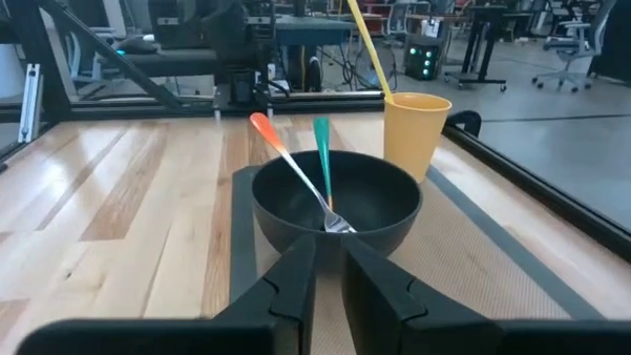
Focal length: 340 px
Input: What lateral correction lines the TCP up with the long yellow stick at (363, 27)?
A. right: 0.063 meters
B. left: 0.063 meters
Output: A.
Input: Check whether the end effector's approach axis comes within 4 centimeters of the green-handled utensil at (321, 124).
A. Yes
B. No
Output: A.
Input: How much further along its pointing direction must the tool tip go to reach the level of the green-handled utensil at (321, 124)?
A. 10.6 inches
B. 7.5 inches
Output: A.
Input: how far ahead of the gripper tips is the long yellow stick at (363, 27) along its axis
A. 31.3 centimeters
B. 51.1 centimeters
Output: A.
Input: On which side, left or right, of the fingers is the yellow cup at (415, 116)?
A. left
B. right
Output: B.
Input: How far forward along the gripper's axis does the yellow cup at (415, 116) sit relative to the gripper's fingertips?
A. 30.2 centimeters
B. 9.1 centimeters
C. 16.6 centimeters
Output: A.
